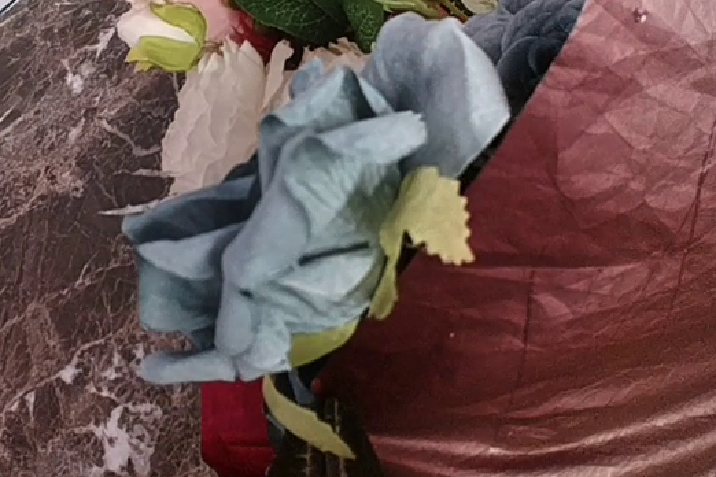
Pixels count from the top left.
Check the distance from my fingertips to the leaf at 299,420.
About 1.5 cm
